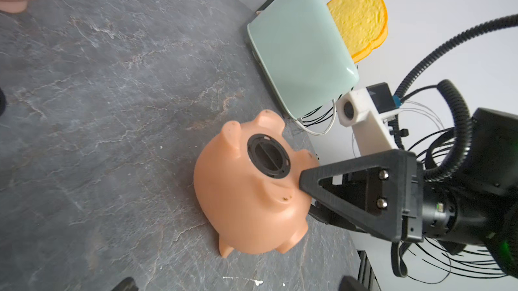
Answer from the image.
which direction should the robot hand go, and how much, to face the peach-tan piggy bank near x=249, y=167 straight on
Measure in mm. 9 mm to the right; 5 mm up.
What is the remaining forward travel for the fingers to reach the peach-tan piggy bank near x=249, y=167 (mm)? Approximately 86 mm.
